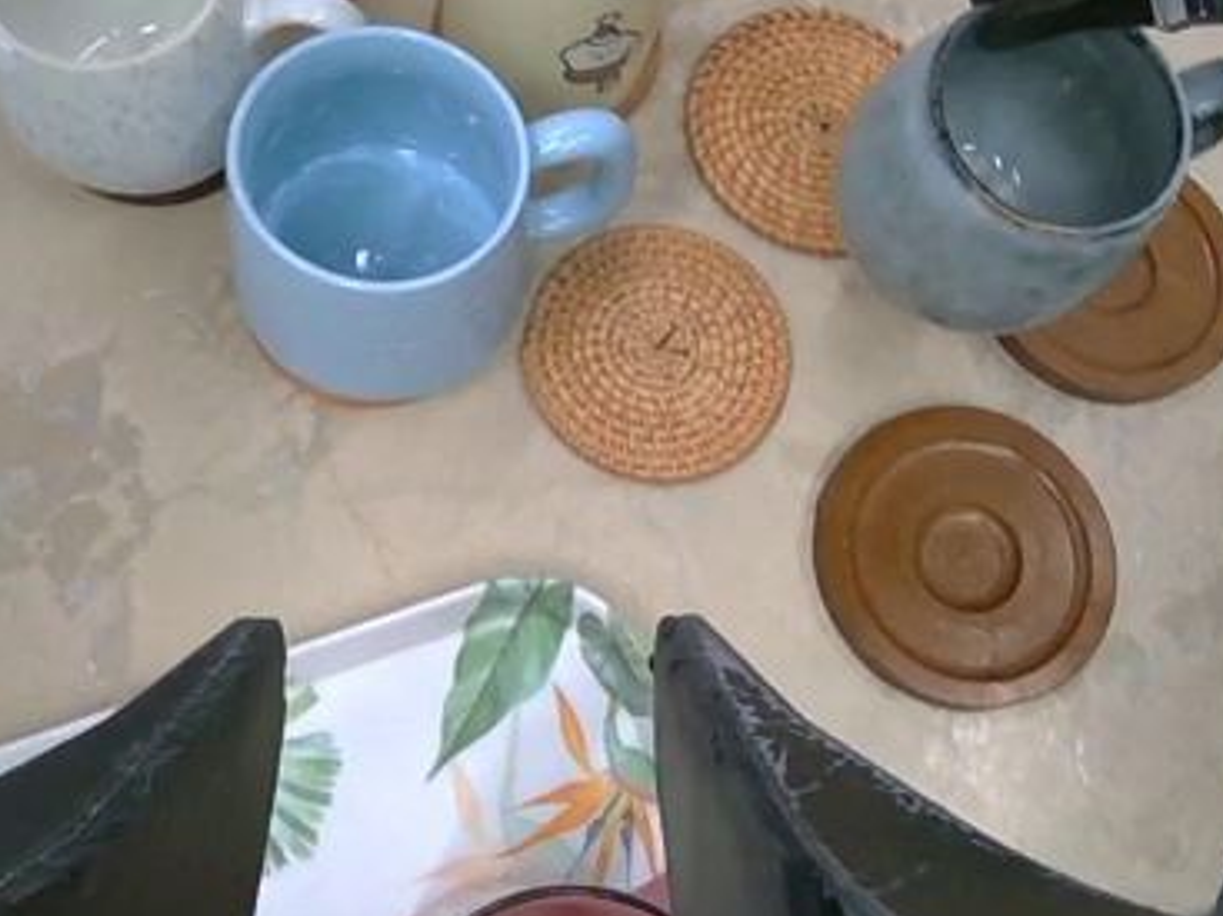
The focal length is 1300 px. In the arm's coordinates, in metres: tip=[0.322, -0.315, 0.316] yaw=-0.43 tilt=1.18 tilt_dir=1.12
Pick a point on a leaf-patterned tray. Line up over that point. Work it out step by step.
Leaf-patterned tray: at (458, 737)
Spot straight below the gripper: (440, 810)
Error right in the picture ≈ 0.006 m
Error up in the picture ≈ 0.024 m
Picture right, in the arm's axes = (cos(yaw), sin(yaw)) = (cos(-0.43), sin(-0.43)) = (0.909, -0.417)
Picture up, in the arm's axes = (-sin(yaw), cos(yaw)) = (0.417, 0.909)
Move = error right · picture right + error up · picture up = 0.006 · (0.909, -0.417) + 0.024 · (0.417, 0.909) = (0.015, 0.019) m
Goal = tip + move = (0.322, -0.315) + (0.015, 0.019) = (0.337, -0.296) m
Distance to move = √(0.015² + 0.019²) = 0.024 m
Already lined up (within 0.02 m)? 0.024 ≥ 0.02, so no
